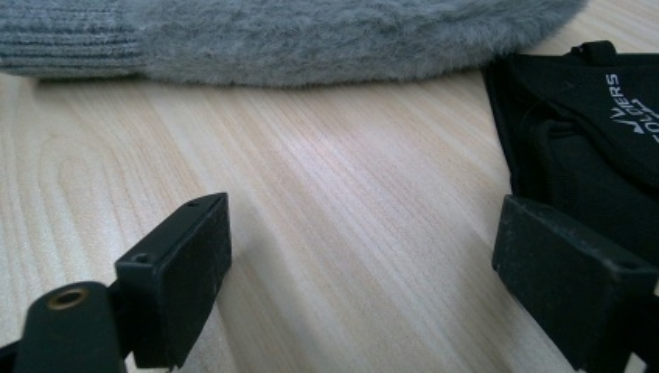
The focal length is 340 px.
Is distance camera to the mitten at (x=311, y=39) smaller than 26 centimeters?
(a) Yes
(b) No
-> (a) Yes
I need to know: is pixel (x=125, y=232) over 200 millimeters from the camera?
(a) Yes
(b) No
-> (b) No
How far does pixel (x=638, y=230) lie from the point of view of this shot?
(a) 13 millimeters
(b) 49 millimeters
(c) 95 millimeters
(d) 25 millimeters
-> (c) 95 millimeters
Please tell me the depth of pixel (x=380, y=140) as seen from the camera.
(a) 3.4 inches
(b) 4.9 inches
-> (b) 4.9 inches
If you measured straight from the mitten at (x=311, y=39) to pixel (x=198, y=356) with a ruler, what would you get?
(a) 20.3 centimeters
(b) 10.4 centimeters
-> (b) 10.4 centimeters
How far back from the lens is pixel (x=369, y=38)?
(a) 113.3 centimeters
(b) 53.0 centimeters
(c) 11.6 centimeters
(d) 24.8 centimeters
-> (c) 11.6 centimeters
